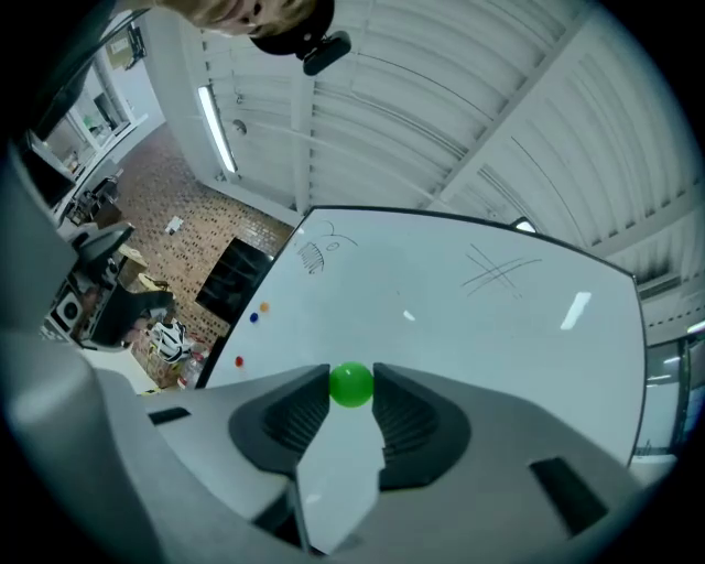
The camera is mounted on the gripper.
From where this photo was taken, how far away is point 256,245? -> ~210.0 cm
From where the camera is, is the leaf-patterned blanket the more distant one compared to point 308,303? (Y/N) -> This photo doesn't show any leaf-patterned blanket.
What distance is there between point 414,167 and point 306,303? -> ~156.0 cm
